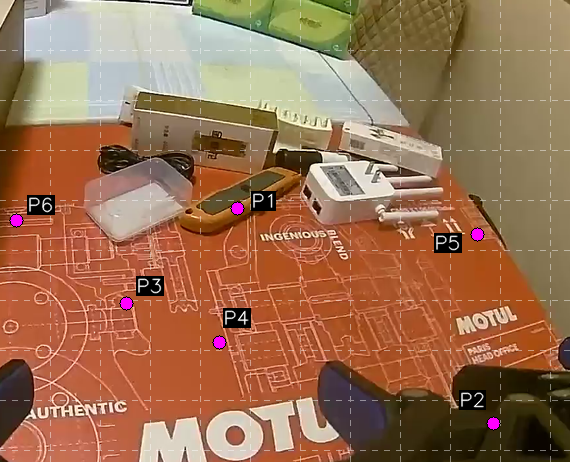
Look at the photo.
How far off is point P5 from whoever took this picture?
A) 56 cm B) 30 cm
A)
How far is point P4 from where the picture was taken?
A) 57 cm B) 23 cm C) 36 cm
C)
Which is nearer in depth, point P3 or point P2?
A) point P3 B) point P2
B)
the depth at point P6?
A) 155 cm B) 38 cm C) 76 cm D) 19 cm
B)
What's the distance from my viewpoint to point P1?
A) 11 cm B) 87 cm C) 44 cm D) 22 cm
C)
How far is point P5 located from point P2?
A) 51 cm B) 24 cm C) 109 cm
A)
